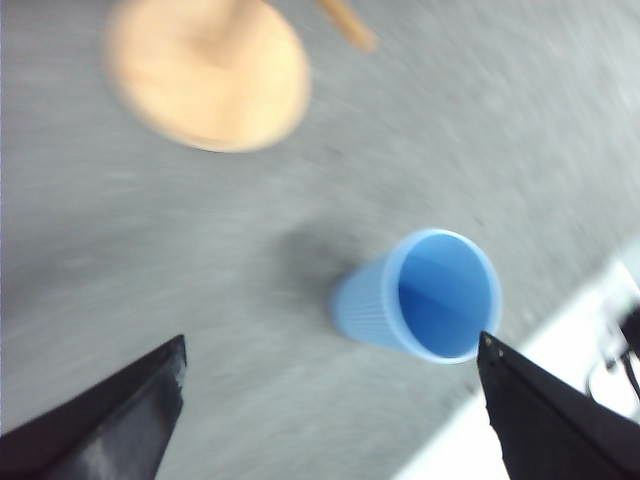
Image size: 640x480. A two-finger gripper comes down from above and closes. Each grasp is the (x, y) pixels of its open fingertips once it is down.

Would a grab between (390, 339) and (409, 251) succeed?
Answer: No

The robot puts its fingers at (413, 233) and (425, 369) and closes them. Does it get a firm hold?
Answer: Yes

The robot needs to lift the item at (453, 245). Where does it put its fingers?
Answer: [[403, 233], [433, 368]]

